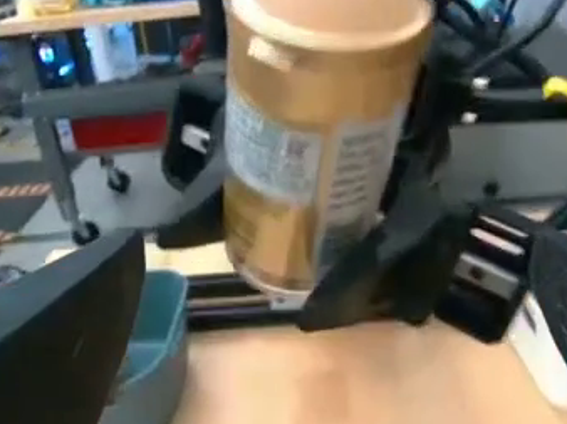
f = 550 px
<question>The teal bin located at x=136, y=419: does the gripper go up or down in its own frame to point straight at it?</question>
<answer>down</answer>
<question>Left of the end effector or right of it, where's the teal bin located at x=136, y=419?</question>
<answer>left</answer>
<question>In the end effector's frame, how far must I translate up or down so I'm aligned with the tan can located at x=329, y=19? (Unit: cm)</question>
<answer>up 4.3 cm</answer>
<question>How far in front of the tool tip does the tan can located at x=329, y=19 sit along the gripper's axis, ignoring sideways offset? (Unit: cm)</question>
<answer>5.9 cm</answer>
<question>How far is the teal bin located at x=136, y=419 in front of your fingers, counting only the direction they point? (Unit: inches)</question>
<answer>8.9 in</answer>
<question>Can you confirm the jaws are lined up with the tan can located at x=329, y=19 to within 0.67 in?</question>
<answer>nope</answer>
